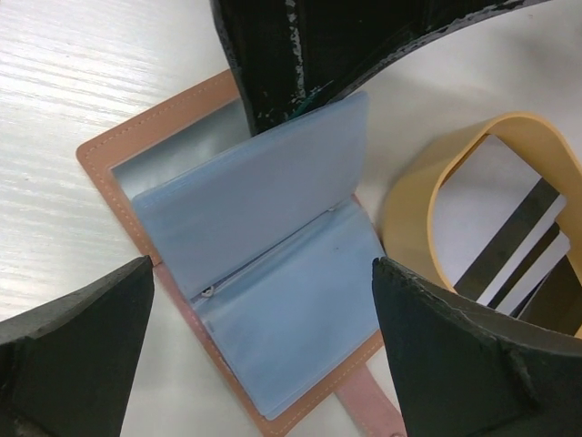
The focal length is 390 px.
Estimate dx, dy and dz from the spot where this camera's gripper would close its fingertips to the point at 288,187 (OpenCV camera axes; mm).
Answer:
(10, -30, 14)

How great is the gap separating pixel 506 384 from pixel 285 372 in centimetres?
13.1

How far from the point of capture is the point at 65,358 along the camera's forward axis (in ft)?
0.265

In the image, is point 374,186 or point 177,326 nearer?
point 177,326

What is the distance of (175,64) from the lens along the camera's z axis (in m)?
0.177

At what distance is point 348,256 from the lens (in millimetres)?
199

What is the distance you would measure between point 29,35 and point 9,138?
0.044m

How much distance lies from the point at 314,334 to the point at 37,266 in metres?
0.127

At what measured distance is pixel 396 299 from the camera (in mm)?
123

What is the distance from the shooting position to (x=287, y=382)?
18.6cm

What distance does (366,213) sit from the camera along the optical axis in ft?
0.675

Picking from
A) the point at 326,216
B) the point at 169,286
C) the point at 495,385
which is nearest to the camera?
the point at 495,385

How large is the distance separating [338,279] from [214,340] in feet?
0.221

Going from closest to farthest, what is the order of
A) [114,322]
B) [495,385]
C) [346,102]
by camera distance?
[495,385], [114,322], [346,102]

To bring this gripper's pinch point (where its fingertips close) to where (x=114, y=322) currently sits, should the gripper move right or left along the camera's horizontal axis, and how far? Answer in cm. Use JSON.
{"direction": "left", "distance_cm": 3.8}

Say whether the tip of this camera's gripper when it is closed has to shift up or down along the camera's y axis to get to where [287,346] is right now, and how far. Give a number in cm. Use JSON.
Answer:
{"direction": "down", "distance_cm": 4.3}

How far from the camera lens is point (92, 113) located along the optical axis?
0.163 metres

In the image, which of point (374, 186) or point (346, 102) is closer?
point (346, 102)

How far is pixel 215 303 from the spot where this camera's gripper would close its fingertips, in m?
0.037

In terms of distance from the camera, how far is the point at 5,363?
6.2 cm

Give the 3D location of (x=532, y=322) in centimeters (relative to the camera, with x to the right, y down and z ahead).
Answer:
(14.4, 6.2, 24.2)

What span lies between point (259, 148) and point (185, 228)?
0.040 meters

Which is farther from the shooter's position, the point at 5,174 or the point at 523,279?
the point at 523,279

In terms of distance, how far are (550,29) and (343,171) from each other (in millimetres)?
195

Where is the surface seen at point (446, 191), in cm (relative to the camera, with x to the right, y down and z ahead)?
(7.9, -1.4, 20.6)

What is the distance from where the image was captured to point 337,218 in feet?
0.647

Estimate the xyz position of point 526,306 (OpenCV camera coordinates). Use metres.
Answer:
(0.137, 0.051, 0.237)
